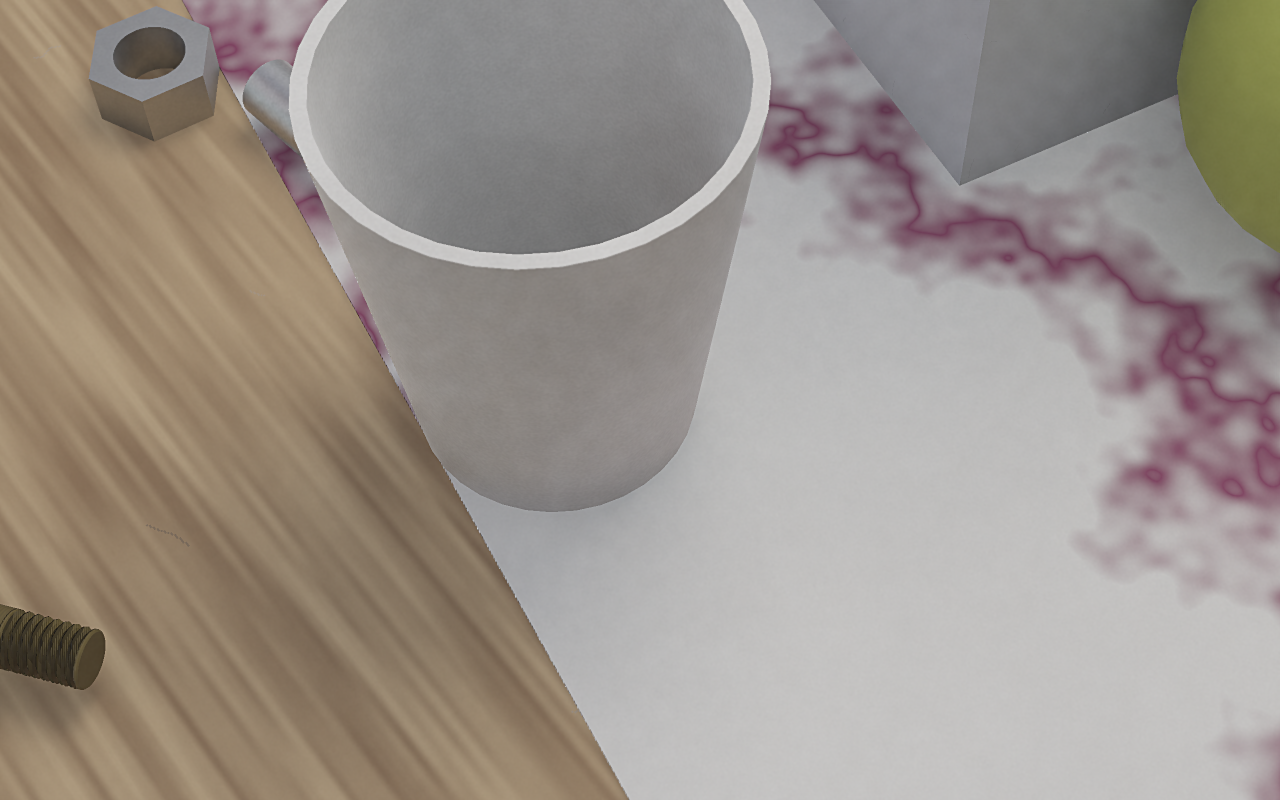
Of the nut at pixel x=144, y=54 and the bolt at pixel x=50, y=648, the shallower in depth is the bolt.
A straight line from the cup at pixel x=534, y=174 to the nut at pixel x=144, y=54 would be 117 millimeters long.
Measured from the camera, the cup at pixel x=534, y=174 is 425 millimeters away.
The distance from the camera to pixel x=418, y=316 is 361 millimeters.
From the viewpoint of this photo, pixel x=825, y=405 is 434 millimeters away.
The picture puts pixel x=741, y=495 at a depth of 422 millimeters.
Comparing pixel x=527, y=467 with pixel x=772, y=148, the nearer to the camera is pixel x=527, y=467.
